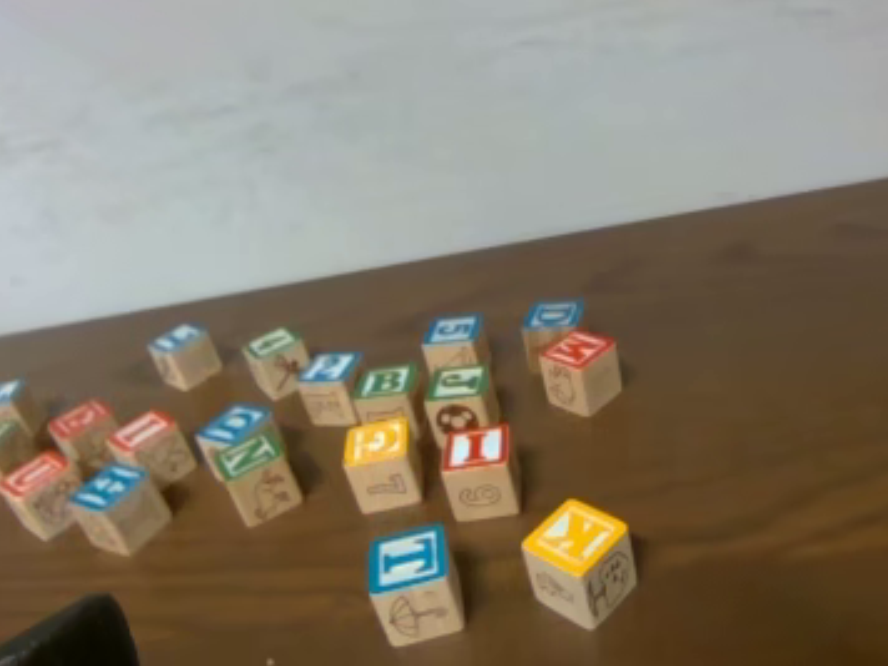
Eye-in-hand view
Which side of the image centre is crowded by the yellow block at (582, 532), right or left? right
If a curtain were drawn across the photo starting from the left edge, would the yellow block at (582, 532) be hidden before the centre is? no
